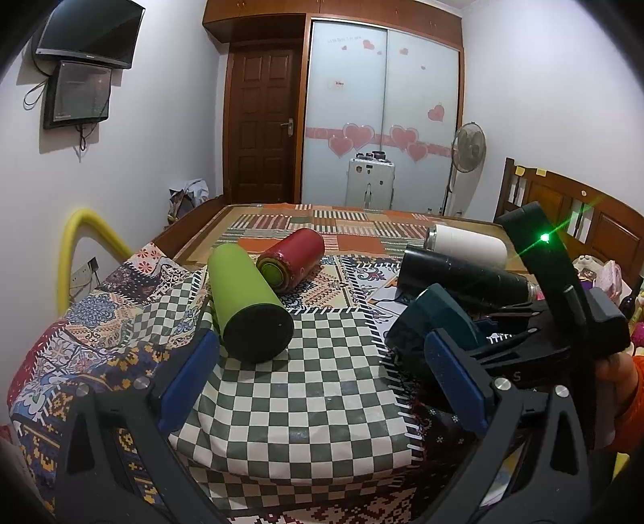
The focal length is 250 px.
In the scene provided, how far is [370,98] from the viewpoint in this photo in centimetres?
181.7

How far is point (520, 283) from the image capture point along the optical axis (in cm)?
24.6

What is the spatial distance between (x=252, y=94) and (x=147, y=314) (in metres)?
2.763

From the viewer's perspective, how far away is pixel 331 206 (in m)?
1.414

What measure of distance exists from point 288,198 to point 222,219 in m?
1.708

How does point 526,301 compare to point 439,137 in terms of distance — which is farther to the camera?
point 439,137

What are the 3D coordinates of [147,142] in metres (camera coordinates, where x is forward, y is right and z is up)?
(1.200, -1.156, 0.773)

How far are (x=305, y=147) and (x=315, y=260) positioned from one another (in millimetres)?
1939

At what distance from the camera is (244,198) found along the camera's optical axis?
2.757 metres

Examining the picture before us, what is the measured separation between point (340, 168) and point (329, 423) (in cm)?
217.1

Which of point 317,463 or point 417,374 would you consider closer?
point 317,463

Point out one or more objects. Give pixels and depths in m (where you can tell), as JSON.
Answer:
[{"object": "yellow foam tube", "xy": [66, 253]}, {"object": "wooden headboard", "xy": [584, 218]}, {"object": "checkered cloth", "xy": [314, 387], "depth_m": 0.188}, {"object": "red bottle", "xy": [294, 258], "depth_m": 0.308}, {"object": "green bottle", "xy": [246, 298], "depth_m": 0.196}]

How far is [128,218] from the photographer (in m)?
1.127

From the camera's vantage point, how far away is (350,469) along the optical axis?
0.126m

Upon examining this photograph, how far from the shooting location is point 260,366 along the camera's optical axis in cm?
20.6

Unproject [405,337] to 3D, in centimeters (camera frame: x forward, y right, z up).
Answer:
(19.7, 7.1, -6.7)

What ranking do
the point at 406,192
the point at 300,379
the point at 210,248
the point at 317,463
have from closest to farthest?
the point at 317,463 < the point at 300,379 < the point at 210,248 < the point at 406,192

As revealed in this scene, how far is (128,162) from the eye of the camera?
103.8 centimetres
